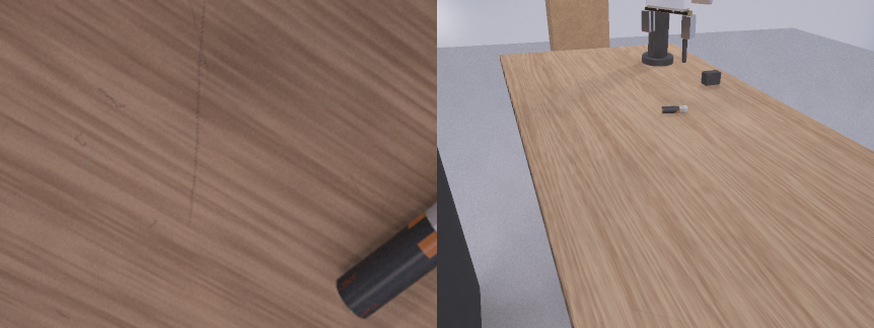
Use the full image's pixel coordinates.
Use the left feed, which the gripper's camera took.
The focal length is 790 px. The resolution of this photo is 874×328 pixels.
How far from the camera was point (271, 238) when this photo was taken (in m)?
0.23

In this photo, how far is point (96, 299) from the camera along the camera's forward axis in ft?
0.79

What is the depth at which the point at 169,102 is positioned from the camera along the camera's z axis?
0.21 metres

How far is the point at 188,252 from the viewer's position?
0.23 metres

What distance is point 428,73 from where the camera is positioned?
0.655 ft

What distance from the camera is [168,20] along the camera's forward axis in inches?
7.86

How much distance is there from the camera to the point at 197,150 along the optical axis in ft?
0.70

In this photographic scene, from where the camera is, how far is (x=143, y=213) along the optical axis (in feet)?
0.74

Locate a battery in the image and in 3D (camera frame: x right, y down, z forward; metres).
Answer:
[420,246], at (0.055, 0.022, 0.207)
